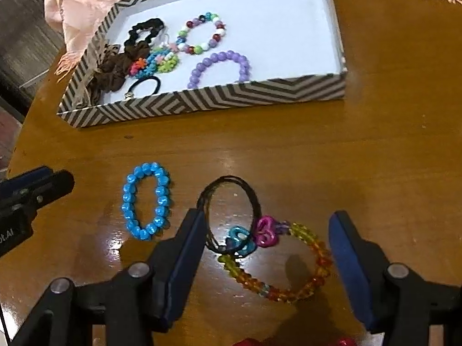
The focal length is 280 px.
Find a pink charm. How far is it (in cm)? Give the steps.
Pixel: (266, 236)
Endpoints: (266, 215), (266, 247)
Apparent span = 247 - 215 = 32 px
Actual span ≈ 2.3 cm
Distance from the camera = focal length × actual span / apparent span = 280 × 2.3 / 32 = 20.1 cm
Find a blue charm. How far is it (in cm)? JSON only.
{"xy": [152, 168], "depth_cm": 23.8}
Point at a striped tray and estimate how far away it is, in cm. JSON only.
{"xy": [281, 90], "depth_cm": 22.9}
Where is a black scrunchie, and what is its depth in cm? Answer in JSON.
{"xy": [220, 249], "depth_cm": 19.3}
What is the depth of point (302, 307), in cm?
16.5
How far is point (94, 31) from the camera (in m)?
0.40
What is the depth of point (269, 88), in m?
0.23
